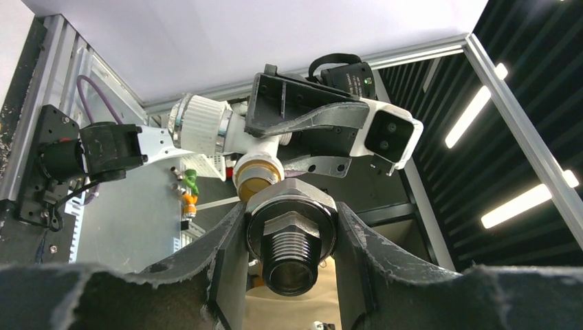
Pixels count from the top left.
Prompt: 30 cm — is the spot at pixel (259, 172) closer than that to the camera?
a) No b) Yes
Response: b

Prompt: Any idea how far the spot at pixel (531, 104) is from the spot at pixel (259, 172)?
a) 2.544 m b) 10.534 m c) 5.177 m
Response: a

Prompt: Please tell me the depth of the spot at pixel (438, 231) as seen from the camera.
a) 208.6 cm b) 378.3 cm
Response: b

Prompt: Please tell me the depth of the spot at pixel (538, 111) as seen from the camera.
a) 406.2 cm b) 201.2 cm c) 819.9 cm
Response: b

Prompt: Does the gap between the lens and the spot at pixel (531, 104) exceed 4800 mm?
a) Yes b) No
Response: b

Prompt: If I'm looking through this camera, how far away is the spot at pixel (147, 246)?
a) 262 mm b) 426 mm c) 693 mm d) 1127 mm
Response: c

